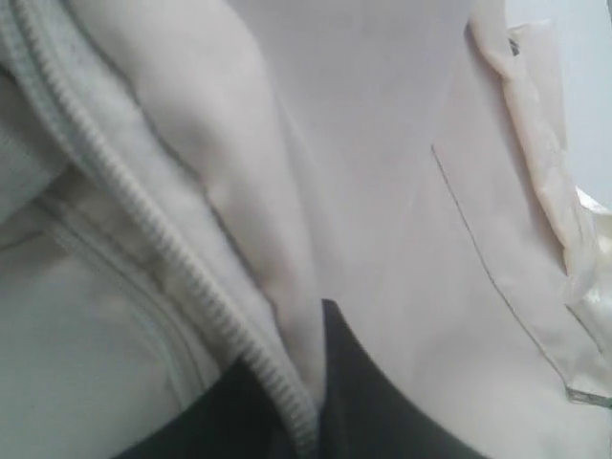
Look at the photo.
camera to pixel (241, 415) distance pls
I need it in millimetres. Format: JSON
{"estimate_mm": 68}
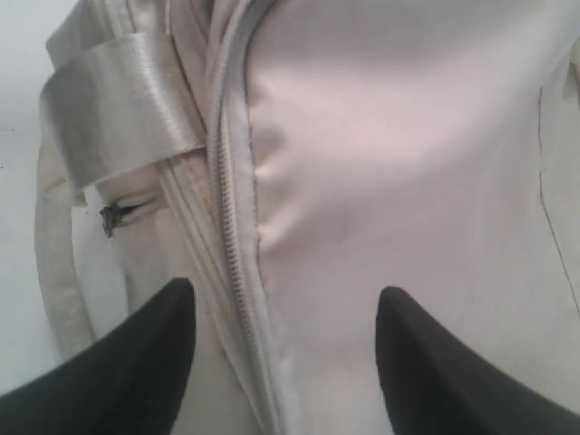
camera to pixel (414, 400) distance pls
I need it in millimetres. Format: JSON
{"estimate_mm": 91}
